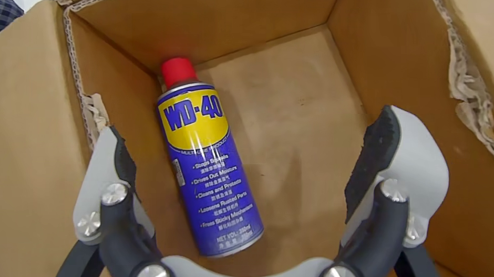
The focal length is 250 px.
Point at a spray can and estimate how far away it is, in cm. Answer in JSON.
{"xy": [223, 213], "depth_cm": 21.6}
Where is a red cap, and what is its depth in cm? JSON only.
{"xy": [176, 69], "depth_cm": 25.2}
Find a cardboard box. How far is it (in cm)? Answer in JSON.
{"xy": [323, 1], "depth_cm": 25.3}
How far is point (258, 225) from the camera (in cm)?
22.7
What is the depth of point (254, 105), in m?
0.293
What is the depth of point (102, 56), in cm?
18.2
